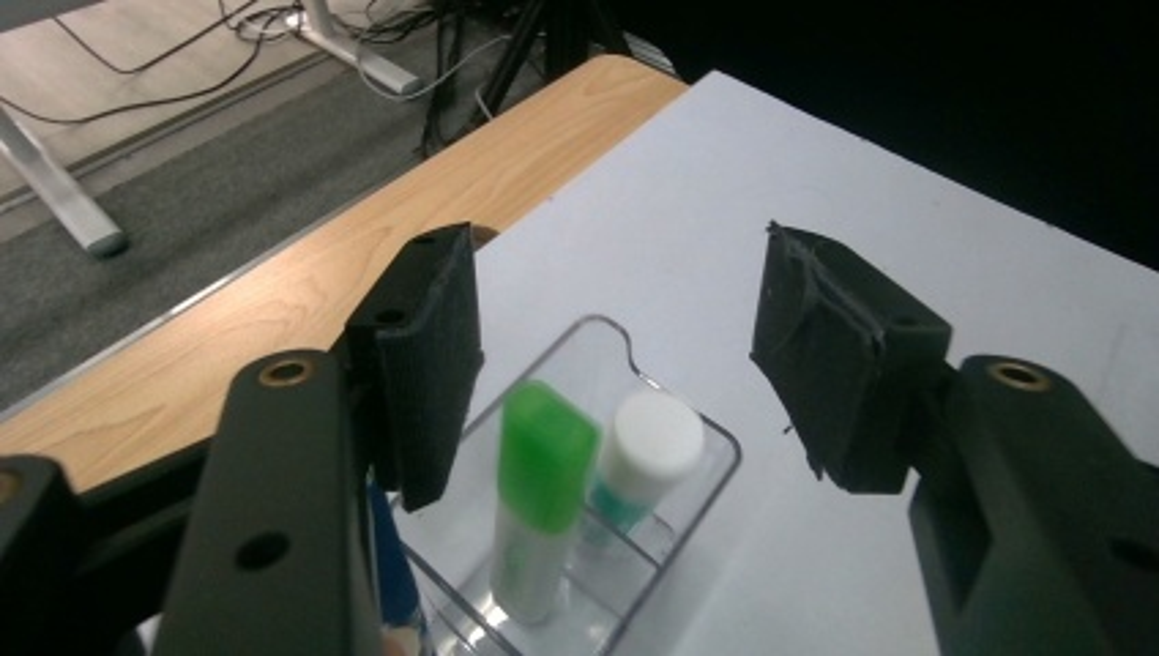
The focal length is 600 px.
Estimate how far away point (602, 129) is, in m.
0.444
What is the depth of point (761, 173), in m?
0.388
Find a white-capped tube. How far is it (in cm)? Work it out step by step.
Pixel: (643, 457)
Edges: (610, 426), (672, 487)
Span in the image = sqrt((672 - 610)**2 + (487 - 426)**2) = 87 px
Actual span ~ 2.4 cm
Depth = focal length * actual span / span in the image = 600 * 2.4 / 87 = 16.6 cm
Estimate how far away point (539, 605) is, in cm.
20.9
